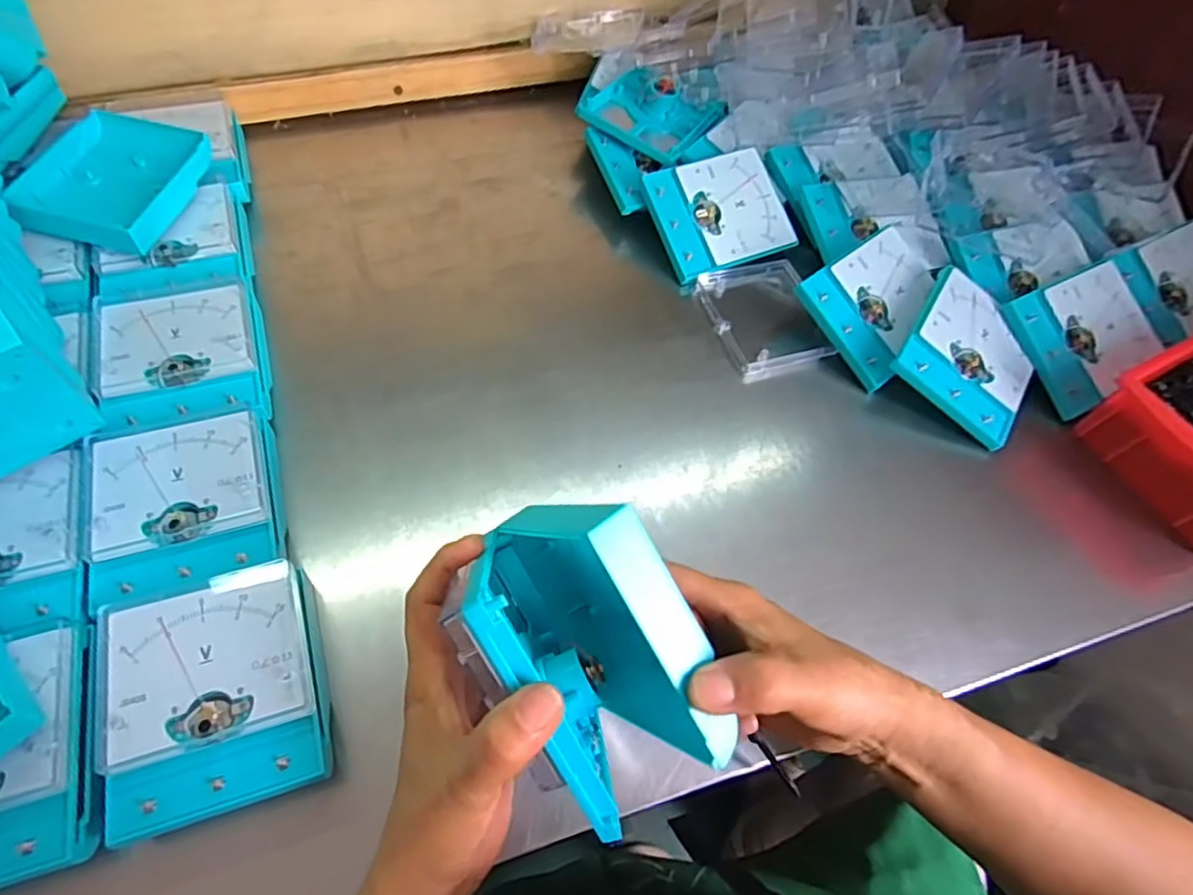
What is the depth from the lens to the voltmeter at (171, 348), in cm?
44.0
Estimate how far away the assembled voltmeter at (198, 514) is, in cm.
38.9
